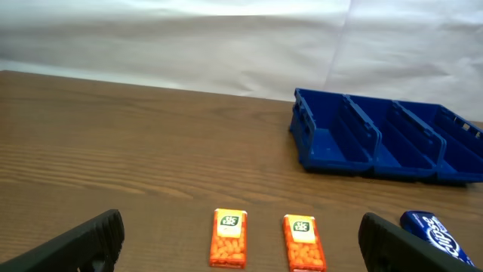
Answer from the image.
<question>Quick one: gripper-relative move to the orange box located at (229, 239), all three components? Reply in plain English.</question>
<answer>Measured from the fingertips in the gripper frame, the orange box located at (229, 239) lies 0.6 inches to the left, 5.5 inches down and 4.4 inches forward.</answer>
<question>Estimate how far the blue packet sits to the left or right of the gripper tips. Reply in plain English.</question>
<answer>Seen from the wrist camera, the blue packet is offset from the fingertips by 8.3 inches to the right.</answer>
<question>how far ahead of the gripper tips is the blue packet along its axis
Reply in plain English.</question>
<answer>Along the gripper's pointing direction, the blue packet lies ahead of the fingertips by 6.2 inches.</answer>
